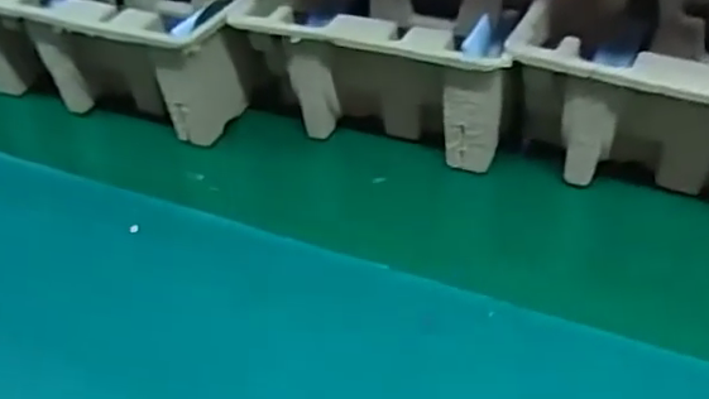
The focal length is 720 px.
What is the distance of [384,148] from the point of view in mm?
621

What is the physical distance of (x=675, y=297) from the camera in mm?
543

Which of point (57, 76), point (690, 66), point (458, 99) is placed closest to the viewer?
point (690, 66)

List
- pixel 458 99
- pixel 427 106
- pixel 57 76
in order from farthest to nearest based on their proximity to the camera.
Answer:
pixel 57 76 > pixel 427 106 > pixel 458 99

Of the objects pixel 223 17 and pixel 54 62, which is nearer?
pixel 223 17

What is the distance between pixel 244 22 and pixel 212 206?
0.480ft

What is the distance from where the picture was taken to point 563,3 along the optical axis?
56.3cm

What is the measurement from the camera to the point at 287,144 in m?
0.62

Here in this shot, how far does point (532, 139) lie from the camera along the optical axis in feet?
1.88

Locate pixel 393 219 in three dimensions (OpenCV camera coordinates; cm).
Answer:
(3.4, 1.7, 62.5)

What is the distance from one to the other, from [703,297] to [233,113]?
0.41 meters

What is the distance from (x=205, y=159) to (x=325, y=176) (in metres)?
0.10

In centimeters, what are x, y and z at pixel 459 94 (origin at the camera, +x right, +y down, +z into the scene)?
(7.6, -7.6, 53.0)

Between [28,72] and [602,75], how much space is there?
52.1 centimetres

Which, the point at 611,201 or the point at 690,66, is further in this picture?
the point at 611,201

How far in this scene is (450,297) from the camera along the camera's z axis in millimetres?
473

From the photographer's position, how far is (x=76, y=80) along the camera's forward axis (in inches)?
25.80

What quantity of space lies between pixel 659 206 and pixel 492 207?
12.8cm

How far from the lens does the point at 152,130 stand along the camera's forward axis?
2.171 feet

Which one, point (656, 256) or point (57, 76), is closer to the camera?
point (656, 256)

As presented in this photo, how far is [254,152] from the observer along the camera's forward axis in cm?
61.4

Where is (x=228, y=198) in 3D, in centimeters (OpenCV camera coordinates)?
(-10.3, 0.0, 59.0)

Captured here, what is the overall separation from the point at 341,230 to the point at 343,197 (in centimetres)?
2.9
